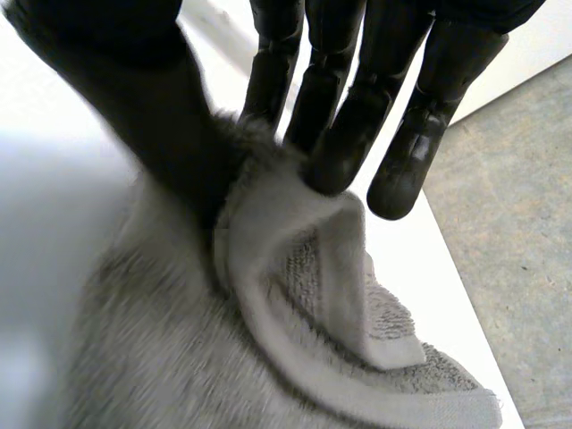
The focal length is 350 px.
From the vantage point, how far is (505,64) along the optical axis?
0.68m

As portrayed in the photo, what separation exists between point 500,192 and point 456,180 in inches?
3.60

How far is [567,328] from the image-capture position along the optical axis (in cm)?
51.2

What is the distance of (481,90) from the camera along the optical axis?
2.374 feet

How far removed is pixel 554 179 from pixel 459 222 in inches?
6.66

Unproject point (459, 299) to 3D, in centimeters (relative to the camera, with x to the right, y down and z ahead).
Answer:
(29.0, 14.5, 57.4)

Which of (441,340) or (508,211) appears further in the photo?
(508,211)

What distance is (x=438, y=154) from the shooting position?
2.609ft

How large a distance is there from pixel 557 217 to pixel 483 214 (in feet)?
0.37

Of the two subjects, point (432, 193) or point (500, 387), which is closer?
point (500, 387)

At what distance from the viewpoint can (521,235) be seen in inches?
23.86

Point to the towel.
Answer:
[295,259]

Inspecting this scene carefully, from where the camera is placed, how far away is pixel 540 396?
50.0 centimetres

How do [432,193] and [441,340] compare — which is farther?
[432,193]

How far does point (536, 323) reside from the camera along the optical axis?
539mm

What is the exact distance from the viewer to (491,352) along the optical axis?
55.5cm

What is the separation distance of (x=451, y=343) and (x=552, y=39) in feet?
1.98

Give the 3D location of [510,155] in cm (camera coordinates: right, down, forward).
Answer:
(44.5, -11.0, 68.2)
